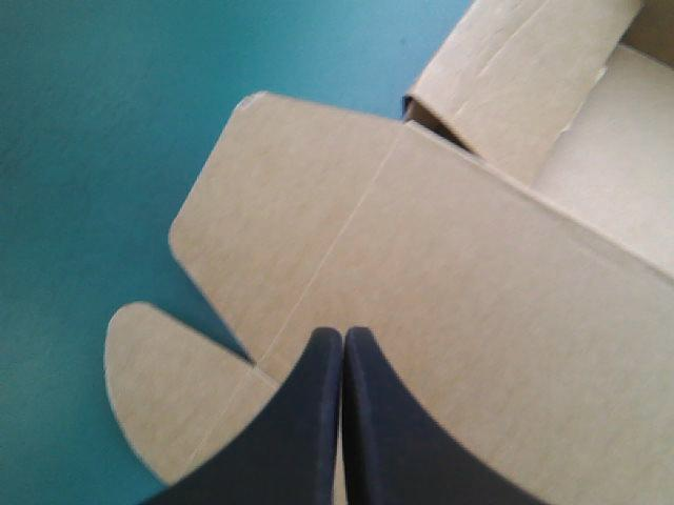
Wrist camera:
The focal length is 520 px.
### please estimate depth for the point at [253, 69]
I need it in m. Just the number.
0.416

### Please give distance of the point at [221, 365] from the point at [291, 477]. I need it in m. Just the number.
0.292

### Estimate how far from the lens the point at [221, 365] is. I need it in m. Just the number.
0.342

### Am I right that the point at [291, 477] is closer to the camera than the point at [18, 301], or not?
Yep

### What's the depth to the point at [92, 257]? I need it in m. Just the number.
0.380

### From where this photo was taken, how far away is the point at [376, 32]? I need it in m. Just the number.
0.418

